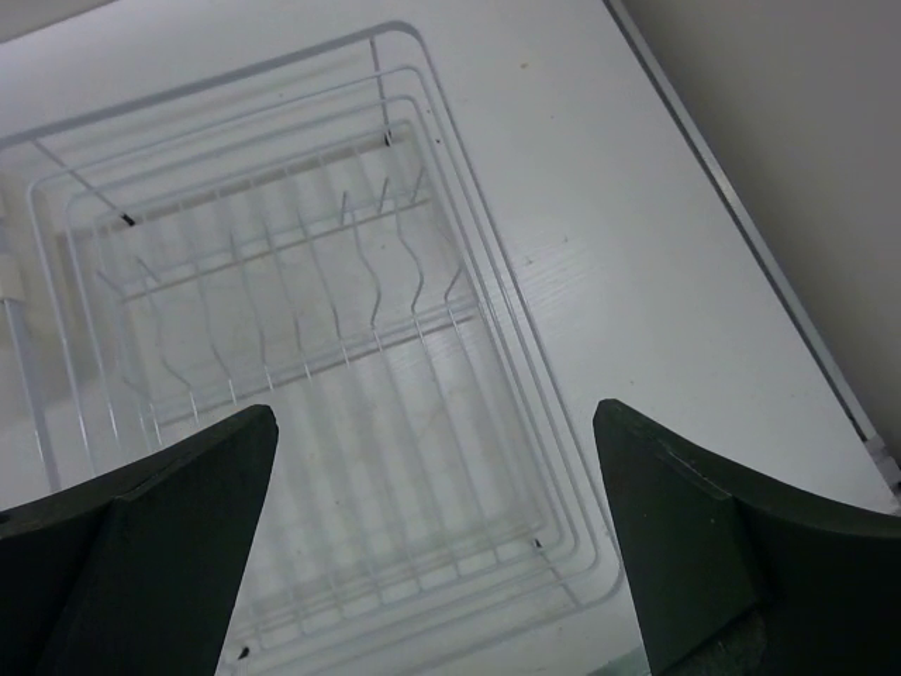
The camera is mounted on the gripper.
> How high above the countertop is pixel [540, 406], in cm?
0.0
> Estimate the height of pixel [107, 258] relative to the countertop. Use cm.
0.0
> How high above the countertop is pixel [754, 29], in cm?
6.0
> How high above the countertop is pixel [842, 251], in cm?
2.3
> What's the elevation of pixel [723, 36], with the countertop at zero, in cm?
3.1
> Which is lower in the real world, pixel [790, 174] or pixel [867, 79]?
pixel [790, 174]
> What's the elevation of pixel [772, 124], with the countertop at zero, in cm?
2.7
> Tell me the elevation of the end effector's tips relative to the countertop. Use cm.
29.3
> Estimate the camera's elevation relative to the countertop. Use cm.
44.4
